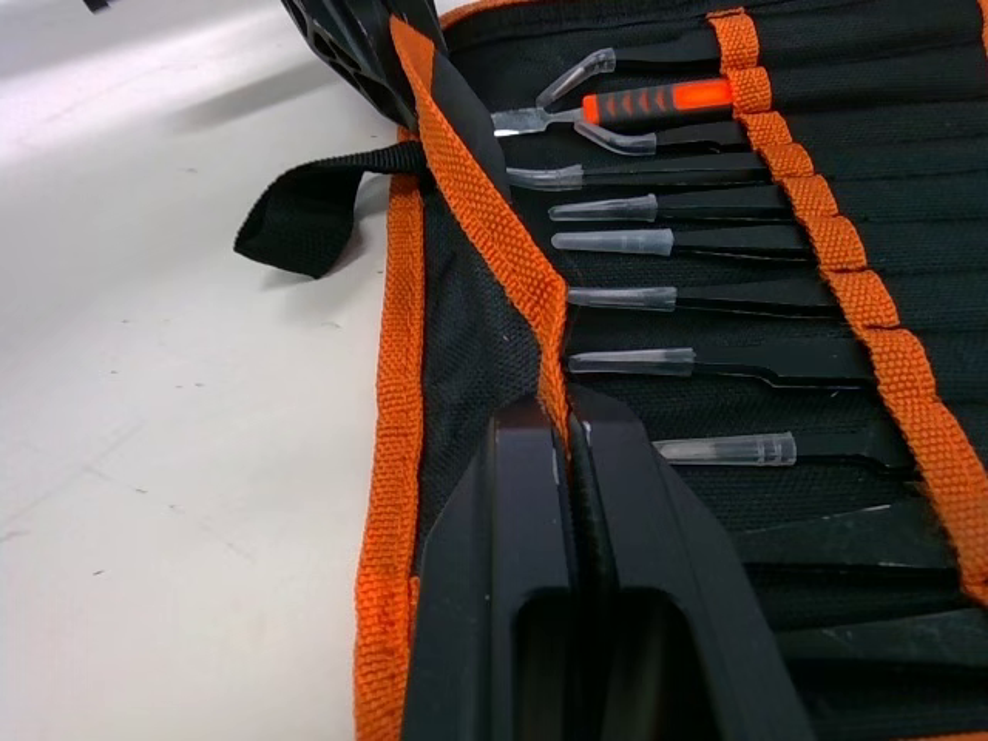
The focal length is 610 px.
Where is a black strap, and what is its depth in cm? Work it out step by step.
Location: (315, 209)
Endpoints: (293, 168), (354, 223)
Size in pixels = √((354 − 293)² + (223 − 168)²) = 82 px
Real size ≈ 1.9 cm
Distance = focal length × real size / size in pixels = 610 × 1.9 / 82 = 14.1 cm
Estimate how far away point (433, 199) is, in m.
0.152
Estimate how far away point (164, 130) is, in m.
0.184
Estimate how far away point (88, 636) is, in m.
0.098
